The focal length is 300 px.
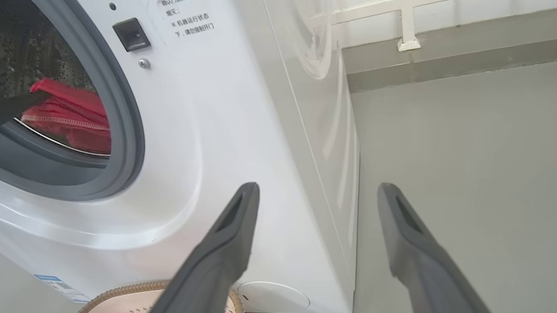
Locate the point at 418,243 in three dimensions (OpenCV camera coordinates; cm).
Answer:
(3.5, 2.2, 7.3)

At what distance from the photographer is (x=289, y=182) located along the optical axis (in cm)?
26.5

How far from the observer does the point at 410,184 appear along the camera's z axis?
597 mm

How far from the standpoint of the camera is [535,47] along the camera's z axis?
2.455 feet

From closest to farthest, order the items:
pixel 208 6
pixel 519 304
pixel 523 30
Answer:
pixel 208 6
pixel 519 304
pixel 523 30

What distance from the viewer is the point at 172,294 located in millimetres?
67

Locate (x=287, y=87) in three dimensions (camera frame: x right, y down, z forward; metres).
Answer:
(0.007, -0.057, 0.249)

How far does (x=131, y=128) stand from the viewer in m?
0.29

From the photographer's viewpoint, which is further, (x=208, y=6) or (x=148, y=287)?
(x=148, y=287)

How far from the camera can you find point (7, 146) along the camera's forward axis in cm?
40.4

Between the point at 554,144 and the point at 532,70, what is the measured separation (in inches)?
13.53

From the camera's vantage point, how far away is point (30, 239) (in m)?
0.46

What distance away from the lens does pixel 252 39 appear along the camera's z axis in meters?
0.20

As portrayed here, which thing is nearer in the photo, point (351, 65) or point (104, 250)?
point (104, 250)

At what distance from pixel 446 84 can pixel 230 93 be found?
83.6 centimetres

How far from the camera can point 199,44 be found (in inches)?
7.91

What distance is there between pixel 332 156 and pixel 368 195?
0.27 m

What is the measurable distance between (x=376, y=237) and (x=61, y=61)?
667mm

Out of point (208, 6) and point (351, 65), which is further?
point (351, 65)

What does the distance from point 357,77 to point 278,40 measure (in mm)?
737

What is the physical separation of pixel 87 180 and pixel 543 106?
91.1 centimetres

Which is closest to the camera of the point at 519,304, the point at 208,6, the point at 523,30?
the point at 208,6

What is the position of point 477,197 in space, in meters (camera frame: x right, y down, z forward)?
(0.367, 0.077, 0.522)
